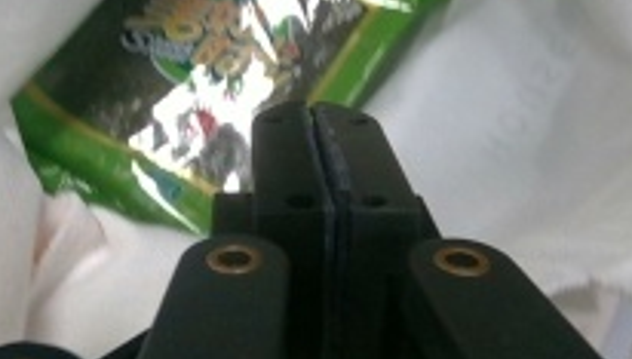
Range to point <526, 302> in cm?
7.0 centimetres

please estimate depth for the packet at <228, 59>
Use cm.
22.5 centimetres

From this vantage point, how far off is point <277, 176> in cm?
9.1 centimetres

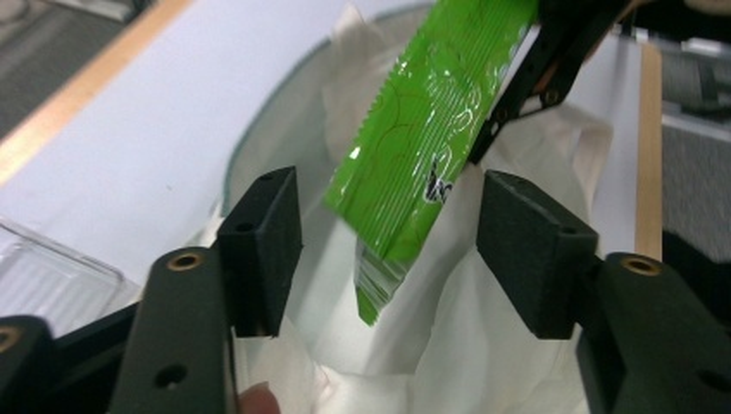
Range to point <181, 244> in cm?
28.7 centimetres

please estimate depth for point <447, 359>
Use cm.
20.8 centimetres

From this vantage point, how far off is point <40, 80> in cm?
125.6 centimetres

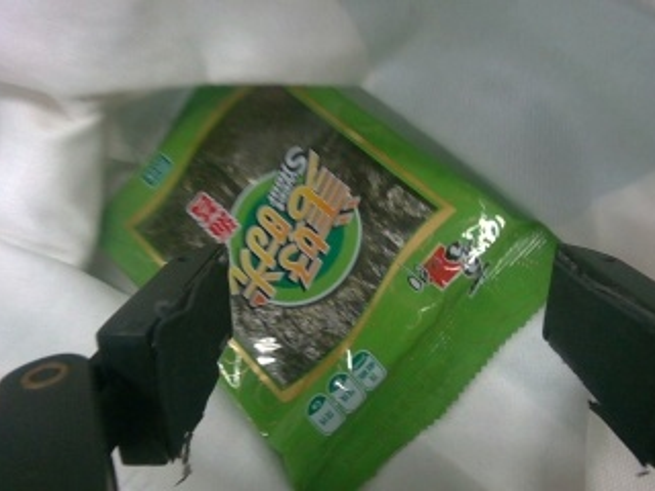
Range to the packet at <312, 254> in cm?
15.7 centimetres

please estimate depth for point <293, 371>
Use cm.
15.0 centimetres

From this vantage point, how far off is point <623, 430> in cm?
7.1 centimetres

